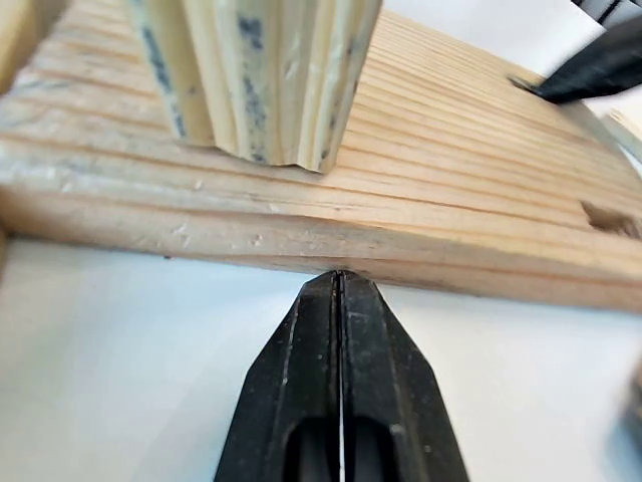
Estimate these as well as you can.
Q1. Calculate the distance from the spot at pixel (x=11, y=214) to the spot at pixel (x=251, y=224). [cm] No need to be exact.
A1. Around 6 cm, point to point.

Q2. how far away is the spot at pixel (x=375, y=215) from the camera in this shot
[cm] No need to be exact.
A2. Somewhere near 8 cm.

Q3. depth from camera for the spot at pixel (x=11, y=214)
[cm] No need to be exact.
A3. The camera is 7 cm from the spot at pixel (x=11, y=214).

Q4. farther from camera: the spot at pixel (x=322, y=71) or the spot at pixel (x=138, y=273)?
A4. Farther: the spot at pixel (x=138, y=273)

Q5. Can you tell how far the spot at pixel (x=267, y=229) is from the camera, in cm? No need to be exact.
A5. Roughly 8 cm.

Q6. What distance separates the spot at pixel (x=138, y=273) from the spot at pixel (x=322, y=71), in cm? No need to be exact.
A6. Approximately 7 cm.

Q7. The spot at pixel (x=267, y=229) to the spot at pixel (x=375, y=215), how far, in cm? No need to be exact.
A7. Estimated: 3 cm.

